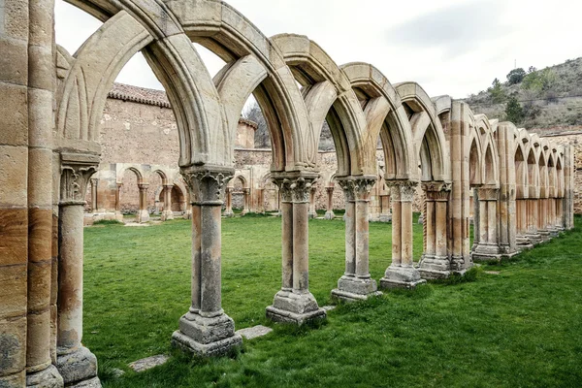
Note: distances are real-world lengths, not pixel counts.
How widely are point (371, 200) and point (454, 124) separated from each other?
620 inches

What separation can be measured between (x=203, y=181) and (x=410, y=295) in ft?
14.5

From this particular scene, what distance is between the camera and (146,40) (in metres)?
3.91

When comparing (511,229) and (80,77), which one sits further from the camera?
(511,229)

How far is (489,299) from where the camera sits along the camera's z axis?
273 inches

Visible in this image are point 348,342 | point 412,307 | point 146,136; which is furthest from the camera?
point 146,136

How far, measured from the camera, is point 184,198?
2912 centimetres

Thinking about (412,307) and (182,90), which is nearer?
(182,90)

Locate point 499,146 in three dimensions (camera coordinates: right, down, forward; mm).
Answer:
(5926, -1340, 11250)

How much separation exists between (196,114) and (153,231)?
14.6 meters

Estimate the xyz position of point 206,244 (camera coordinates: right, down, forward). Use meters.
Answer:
(-0.97, 0.58, 4.54)

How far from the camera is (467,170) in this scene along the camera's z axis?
8.92 meters

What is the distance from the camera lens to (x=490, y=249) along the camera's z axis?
1091 cm

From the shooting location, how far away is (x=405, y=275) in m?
7.32

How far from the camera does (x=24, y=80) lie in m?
2.61

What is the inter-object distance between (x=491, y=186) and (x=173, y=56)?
955 centimetres

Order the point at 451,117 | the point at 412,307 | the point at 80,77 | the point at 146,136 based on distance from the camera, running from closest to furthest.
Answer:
the point at 80,77
the point at 412,307
the point at 451,117
the point at 146,136

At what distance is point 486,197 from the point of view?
1109cm

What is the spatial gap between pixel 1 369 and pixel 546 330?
239 inches

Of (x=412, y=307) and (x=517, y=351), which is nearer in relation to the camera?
(x=517, y=351)

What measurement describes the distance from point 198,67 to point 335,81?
2.49 m

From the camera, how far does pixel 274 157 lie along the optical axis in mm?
5797

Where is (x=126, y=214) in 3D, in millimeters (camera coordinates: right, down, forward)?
(-12201, 1548, 29312)
